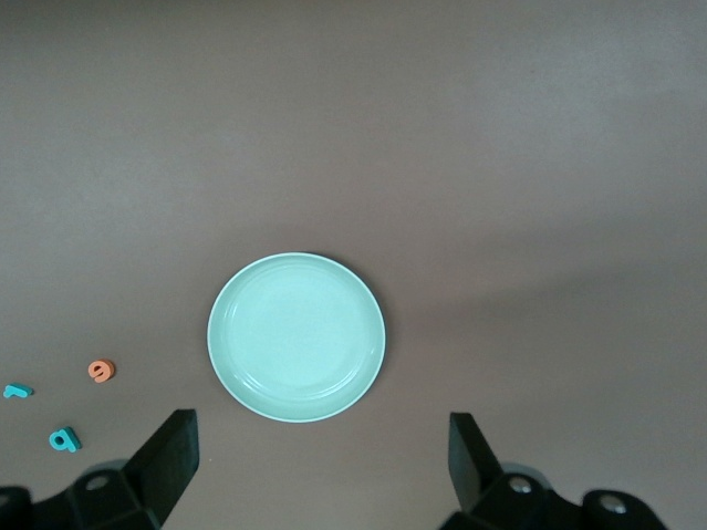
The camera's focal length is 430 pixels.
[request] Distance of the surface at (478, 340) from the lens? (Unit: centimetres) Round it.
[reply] approx. 50 centimetres
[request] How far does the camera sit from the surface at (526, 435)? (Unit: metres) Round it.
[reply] approx. 0.53 metres
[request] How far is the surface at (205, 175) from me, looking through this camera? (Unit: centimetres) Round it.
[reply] approx. 47 centimetres
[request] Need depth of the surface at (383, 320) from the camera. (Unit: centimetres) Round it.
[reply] approx. 50 centimetres
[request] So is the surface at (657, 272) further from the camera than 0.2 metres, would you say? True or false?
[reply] true
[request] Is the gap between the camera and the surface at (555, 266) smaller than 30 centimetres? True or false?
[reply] false
